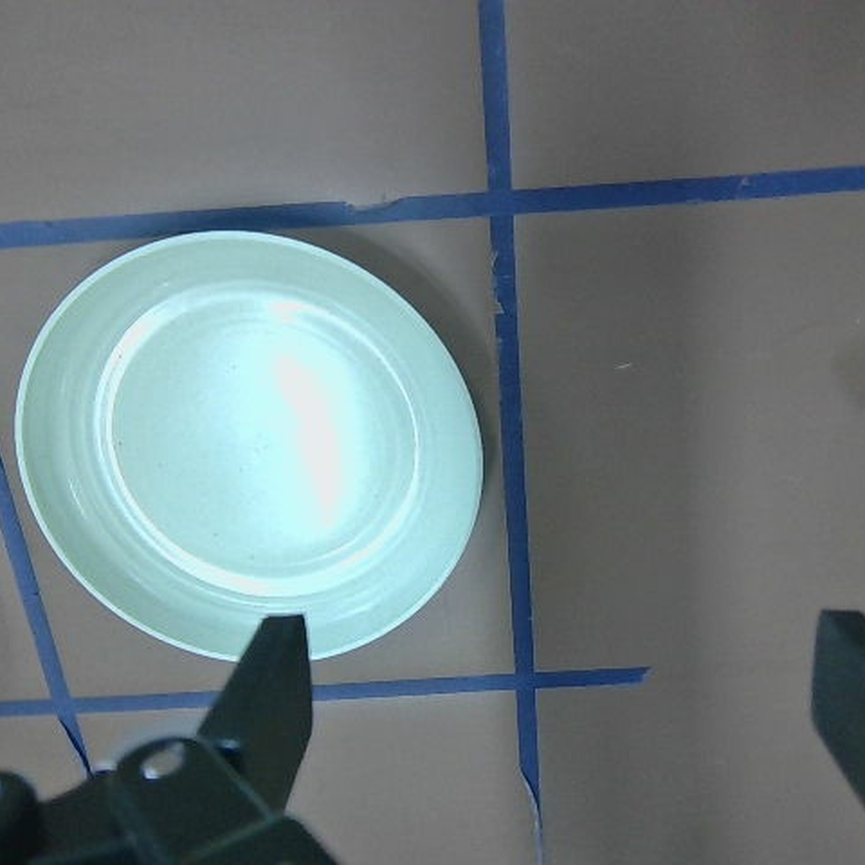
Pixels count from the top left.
Please say whether the plate at (251, 437) lies to the right of the robot's hand.
=> no
how far ahead along the gripper direction is the plate at (251, 437)
Give it in cm.
=> 21.5cm in the pointing direction.
